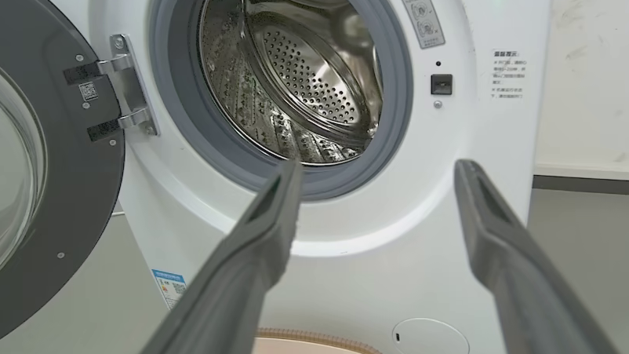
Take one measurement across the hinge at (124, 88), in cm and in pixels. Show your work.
Actual span ~ 11.6 cm
Edges: (109, 41), (137, 127)
Span in pixels = sqrt((137 - 109)**2 + (127 - 41)**2) = 90 px
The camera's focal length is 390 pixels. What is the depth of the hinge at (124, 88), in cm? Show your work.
Distance from the camera = focal length * actual span / span in pixels = 390 * 11.6 / 90 = 50.3 cm
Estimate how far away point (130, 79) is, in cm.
51.4
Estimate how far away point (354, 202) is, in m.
0.513
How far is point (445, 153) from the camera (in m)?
0.442
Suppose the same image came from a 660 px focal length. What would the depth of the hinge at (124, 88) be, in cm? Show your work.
Distance from the camera = focal length * actual span / span in pixels = 660 * 11.6 / 90 = 85.1 cm
